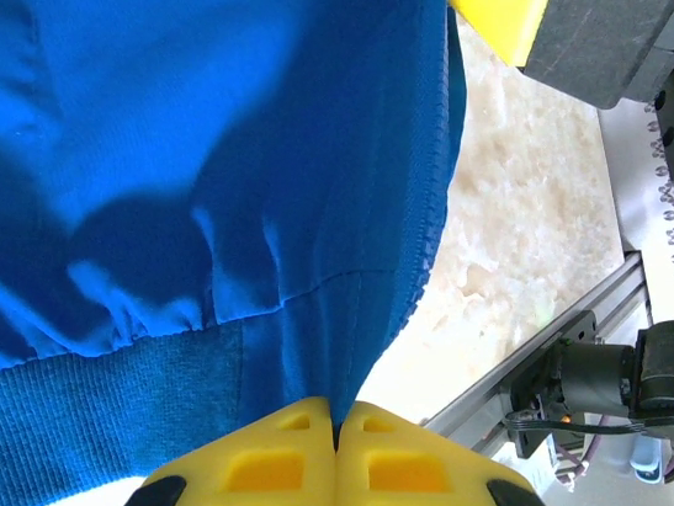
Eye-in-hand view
[INFO] distance to the spot at (561, 372) minus distance to the spot at (240, 405): 24 cm
[INFO] camera range to the spot at (192, 97): 19 cm
[INFO] the spot at (259, 217) depth from viewpoint: 20 cm
[INFO] distant one of the spot at (111, 421), the spot at (530, 96): the spot at (530, 96)
